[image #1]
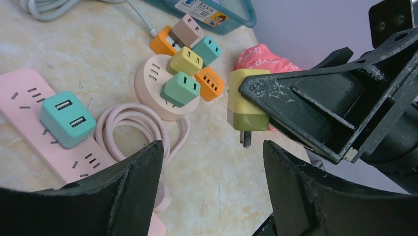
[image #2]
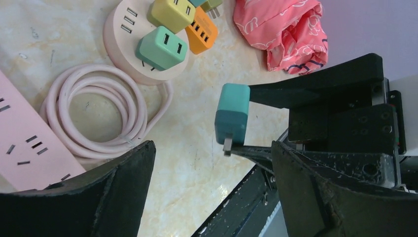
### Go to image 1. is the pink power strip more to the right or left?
left

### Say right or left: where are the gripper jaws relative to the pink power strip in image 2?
right

